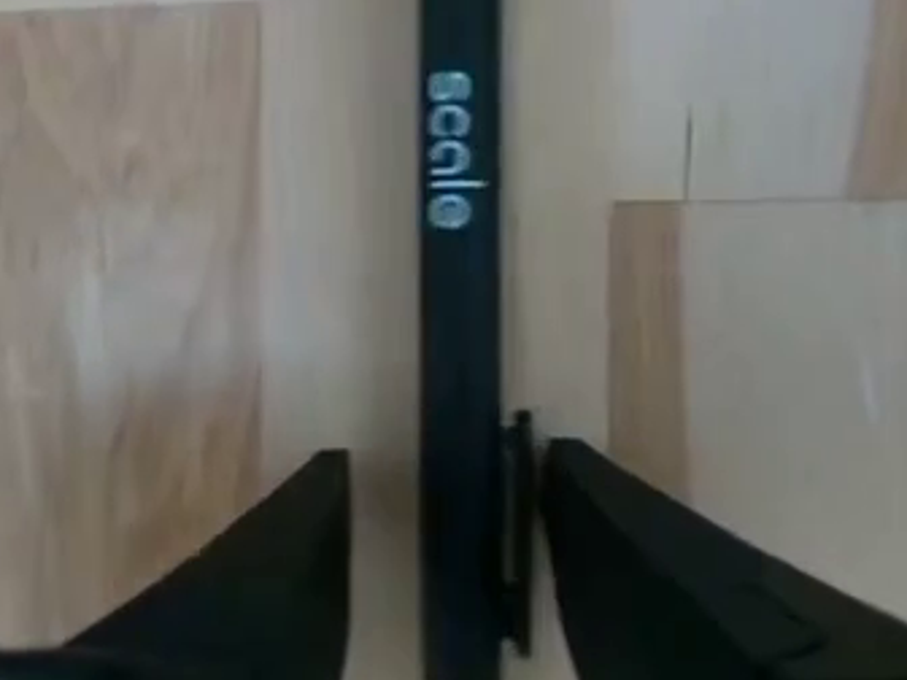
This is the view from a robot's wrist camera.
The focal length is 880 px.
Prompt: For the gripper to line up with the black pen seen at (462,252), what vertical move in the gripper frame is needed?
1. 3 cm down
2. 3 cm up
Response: 2

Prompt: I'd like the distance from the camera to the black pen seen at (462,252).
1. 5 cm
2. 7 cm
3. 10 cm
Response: 3

